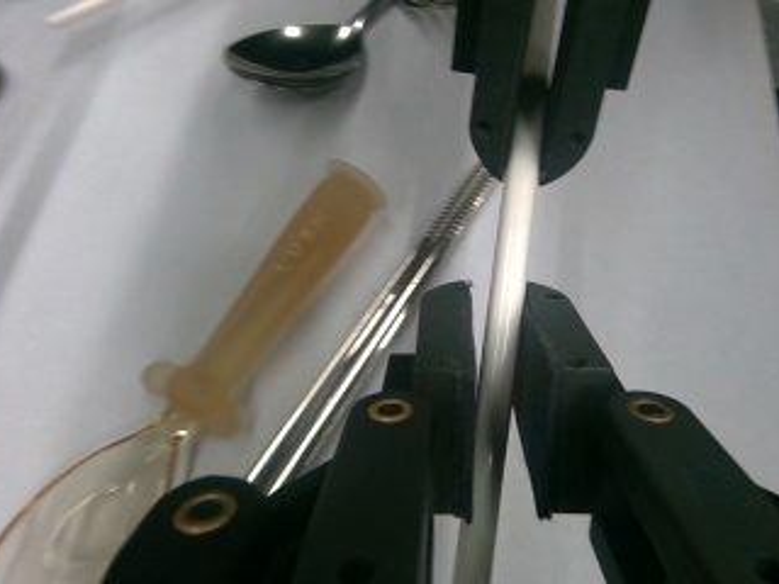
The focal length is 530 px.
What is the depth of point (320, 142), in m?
0.172
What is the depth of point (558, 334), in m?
0.082
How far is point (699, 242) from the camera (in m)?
0.163
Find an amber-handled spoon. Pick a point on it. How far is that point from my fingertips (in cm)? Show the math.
Where the fingertips would meet: at (488, 327), depth ≈ 11.4 cm
Amber-handled spoon: at (57, 543), depth ≈ 12.8 cm
Forward = object depth - fingertip depth = 12.8 - 11.4 = 1.4 cm
Right of the fingertips ≈ -10.4 cm
Down from the fingertips ≈ 5.4 cm
Distance = √(forward² + right² + down²) = √(1.4² + (-10.4)² + 5.4²) = 11.8 cm
